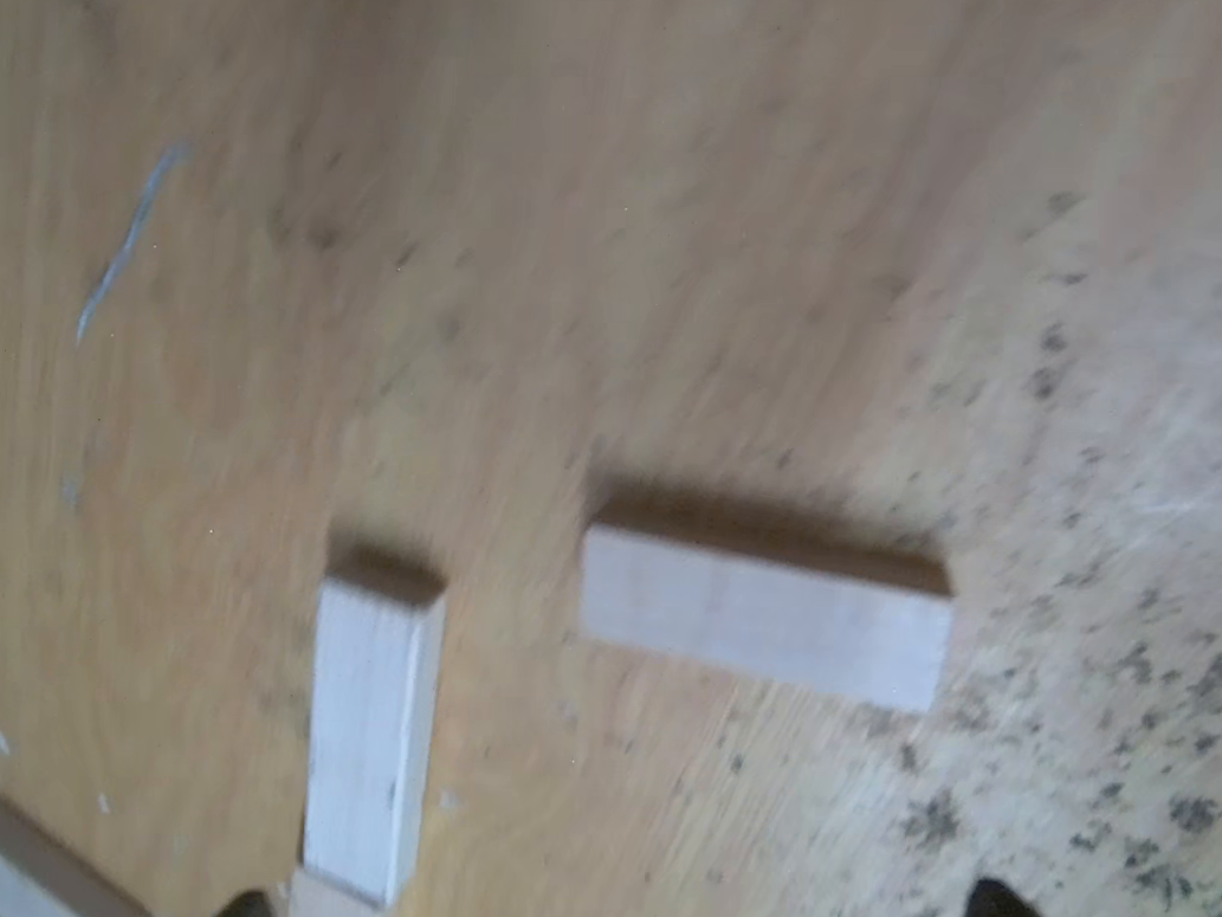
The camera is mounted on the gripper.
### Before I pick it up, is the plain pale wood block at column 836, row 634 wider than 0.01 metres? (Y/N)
Y

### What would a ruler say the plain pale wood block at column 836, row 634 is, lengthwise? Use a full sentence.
The object referred to as the plain pale wood block at column 836, row 634 is roughly 0.071 metres long.

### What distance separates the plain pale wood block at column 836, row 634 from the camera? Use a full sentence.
From the lens, the plain pale wood block at column 836, row 634 is about 0.154 metres away.

